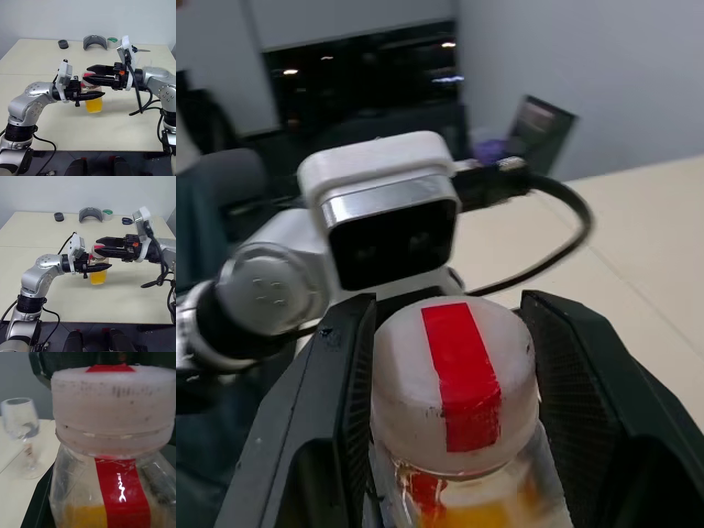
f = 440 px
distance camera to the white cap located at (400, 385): 8cm
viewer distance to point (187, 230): 78cm
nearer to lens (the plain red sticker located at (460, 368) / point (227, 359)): the plain red sticker located at (460, 368)
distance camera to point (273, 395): 7cm
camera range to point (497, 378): 8cm
